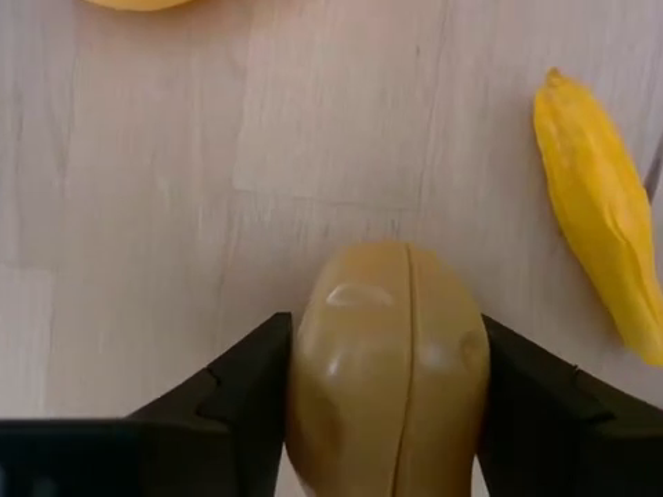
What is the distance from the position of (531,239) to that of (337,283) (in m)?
0.049

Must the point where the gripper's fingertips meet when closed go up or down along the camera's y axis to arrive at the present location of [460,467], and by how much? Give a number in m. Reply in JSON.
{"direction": "down", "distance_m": 0.017}

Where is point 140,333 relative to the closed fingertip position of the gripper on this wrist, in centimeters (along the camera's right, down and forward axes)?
(-5.6, 0.1, 0.2)

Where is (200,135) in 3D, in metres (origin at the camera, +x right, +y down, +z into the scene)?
(-0.031, -0.027, 0.106)

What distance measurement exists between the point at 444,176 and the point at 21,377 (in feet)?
0.395

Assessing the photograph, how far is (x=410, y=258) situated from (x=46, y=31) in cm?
10.4

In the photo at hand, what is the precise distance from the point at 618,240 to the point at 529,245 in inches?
0.67

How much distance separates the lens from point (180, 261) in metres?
0.109

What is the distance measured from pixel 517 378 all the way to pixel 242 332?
6.4cm

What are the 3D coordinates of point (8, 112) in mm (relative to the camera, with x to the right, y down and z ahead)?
(-81, -34, 110)

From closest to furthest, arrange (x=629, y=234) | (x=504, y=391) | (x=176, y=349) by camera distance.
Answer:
(x=504, y=391) → (x=629, y=234) → (x=176, y=349)

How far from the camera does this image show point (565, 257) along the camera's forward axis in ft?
0.332

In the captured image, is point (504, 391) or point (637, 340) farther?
point (637, 340)

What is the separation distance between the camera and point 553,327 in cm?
10.3

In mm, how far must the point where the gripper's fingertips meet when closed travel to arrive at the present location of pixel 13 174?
97

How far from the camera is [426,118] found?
101 mm

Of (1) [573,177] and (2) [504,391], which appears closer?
(2) [504,391]

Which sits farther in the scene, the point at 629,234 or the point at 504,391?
the point at 629,234

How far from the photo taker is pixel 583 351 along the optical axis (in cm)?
10.3

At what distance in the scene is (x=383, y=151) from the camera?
0.337 feet

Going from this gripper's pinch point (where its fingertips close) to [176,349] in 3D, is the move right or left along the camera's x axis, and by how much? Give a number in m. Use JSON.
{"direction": "left", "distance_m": 0.046}

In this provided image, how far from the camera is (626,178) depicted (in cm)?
8.9

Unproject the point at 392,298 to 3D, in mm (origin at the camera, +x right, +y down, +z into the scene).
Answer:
(11, 9, 78)

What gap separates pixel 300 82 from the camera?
4.06 inches

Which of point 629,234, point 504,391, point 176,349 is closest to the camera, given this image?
point 504,391

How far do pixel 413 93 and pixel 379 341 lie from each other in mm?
59

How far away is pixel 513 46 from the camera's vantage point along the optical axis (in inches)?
3.88
